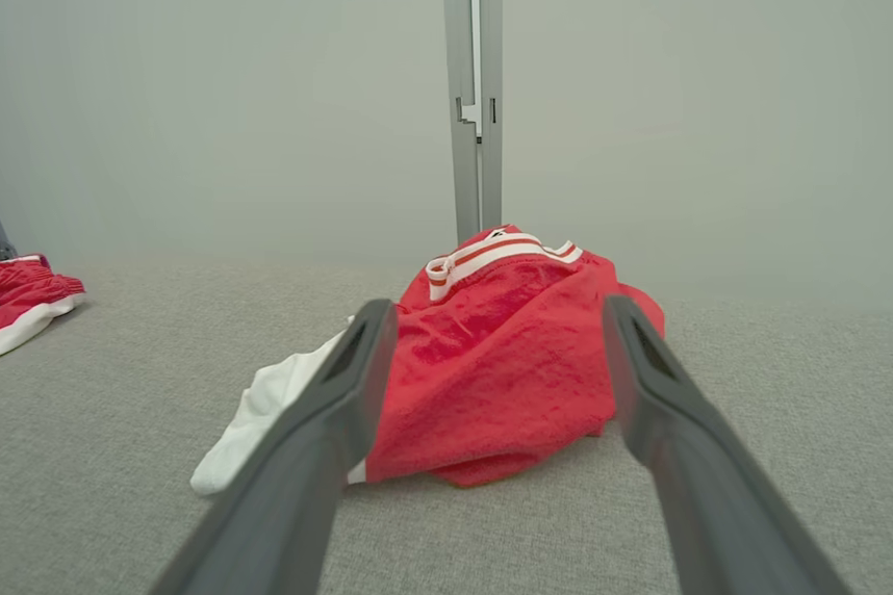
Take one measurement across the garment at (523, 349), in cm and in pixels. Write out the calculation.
Physical size ≈ 13.2 cm
Edges: (498, 479), (544, 247)
Size in pixels = √((544 - 498)² + (479 - 247)²) = 237 px
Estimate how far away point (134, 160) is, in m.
0.930
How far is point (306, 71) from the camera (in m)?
0.796
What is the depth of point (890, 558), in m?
0.228
